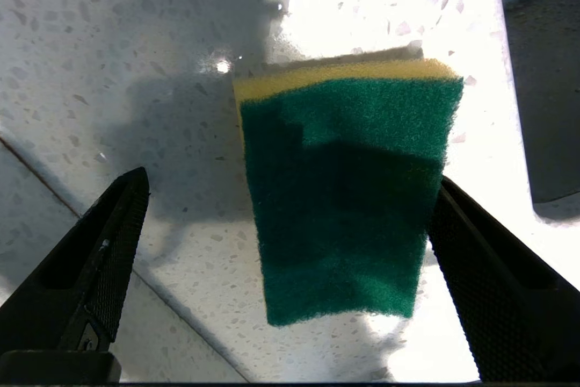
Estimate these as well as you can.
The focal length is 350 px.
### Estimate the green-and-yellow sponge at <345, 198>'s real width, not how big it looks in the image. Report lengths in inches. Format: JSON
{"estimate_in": 2.3}

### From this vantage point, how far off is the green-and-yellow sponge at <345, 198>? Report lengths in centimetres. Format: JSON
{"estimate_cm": 11.2}

